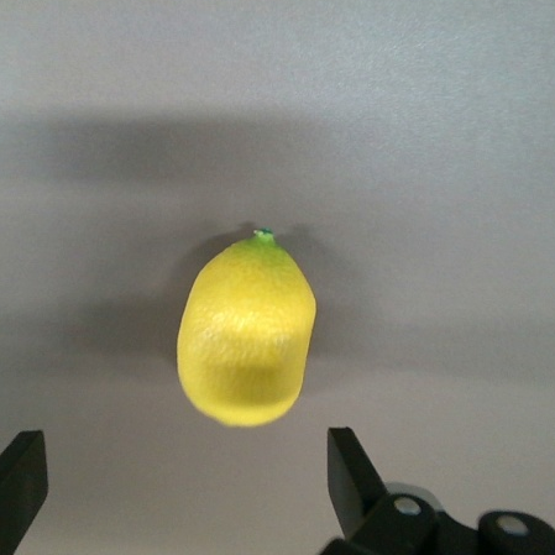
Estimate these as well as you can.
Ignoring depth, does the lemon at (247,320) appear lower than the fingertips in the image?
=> no
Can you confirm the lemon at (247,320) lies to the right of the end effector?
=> yes
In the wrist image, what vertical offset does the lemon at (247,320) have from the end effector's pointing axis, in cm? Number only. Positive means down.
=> -3.1
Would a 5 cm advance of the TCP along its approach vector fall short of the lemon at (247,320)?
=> no
